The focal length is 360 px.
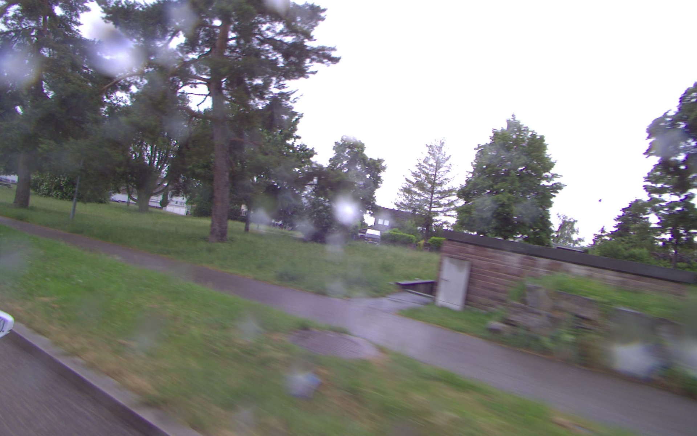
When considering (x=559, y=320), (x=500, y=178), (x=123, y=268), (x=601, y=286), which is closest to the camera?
(x=559, y=320)

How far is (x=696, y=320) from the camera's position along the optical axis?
5040 mm

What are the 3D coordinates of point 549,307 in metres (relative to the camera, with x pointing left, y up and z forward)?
(-3.12, -1.19, 5.61)

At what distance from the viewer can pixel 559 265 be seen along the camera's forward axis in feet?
24.4

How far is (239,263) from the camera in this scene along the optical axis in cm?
1012

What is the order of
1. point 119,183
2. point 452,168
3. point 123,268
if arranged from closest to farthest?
point 123,268 < point 119,183 < point 452,168

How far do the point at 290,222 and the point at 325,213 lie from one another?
25079 mm

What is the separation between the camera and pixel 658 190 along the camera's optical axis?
20.5 metres

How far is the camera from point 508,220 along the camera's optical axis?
23.2m

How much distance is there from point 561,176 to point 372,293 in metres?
20.5

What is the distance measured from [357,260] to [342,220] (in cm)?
1135

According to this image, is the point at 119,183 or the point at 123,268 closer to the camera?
the point at 123,268

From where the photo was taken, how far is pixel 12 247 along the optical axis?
313 inches

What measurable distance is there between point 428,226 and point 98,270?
45541 millimetres

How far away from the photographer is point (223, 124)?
11794 millimetres

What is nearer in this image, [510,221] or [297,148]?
[510,221]

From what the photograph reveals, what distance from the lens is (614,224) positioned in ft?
154

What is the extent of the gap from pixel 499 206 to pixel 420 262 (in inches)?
314

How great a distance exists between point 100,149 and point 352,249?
46.7ft

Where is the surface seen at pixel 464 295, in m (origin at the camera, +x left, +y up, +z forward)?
(-2.59, -1.47, 8.09)

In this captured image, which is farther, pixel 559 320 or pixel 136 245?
pixel 136 245

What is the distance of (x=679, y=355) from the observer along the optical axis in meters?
4.57

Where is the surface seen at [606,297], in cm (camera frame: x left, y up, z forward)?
(-414, -108, 578)
